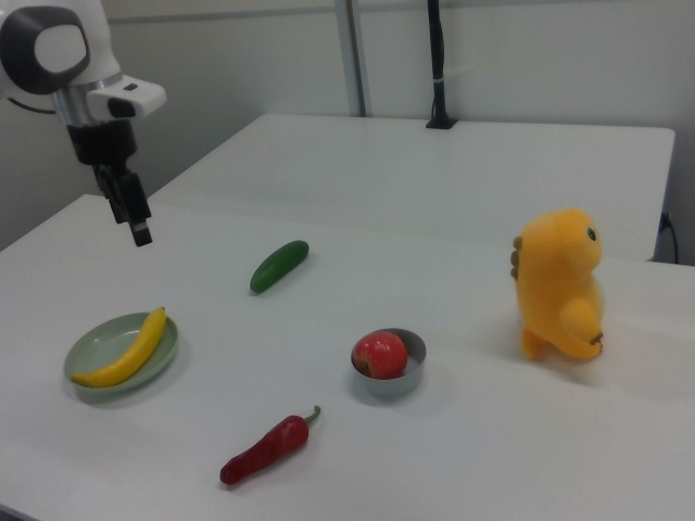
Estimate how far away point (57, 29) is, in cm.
68.7
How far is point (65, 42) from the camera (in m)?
0.699
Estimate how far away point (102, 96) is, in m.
0.771
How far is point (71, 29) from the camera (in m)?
0.704
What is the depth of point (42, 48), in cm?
67.5
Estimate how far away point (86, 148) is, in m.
0.811
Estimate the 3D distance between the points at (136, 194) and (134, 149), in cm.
6.6
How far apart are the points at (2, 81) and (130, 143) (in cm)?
18.1
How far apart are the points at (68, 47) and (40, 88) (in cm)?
5.4
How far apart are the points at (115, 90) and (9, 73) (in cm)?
13.1
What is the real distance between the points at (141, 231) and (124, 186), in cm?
7.2
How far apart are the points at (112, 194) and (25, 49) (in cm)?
22.2
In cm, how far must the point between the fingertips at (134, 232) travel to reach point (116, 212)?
4.8
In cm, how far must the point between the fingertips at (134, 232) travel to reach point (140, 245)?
4.9
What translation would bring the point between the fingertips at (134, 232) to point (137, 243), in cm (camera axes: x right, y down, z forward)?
1.8, 1.6, -4.4
